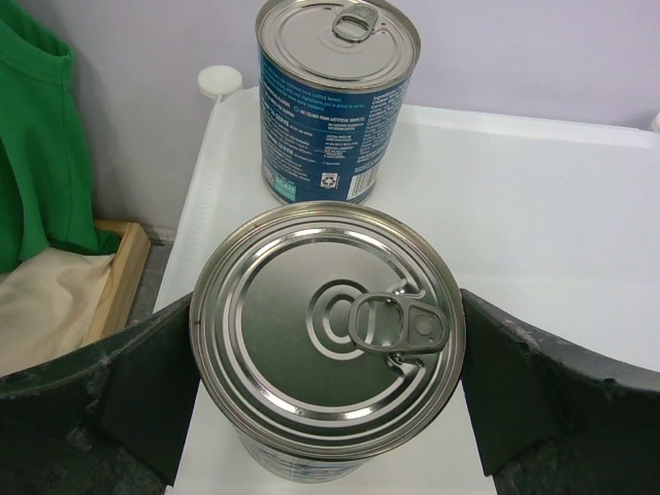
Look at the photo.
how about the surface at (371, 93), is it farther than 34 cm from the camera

no

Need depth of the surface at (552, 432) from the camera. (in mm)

Somewhere near 78 mm.

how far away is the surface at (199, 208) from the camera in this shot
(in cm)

Approximately 26.4 cm.

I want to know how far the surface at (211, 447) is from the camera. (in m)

About 0.194 m from the camera.

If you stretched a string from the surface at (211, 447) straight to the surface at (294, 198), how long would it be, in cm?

Best guess: 15.1 cm.

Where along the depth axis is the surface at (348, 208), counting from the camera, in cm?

I'd say 12.6 cm.

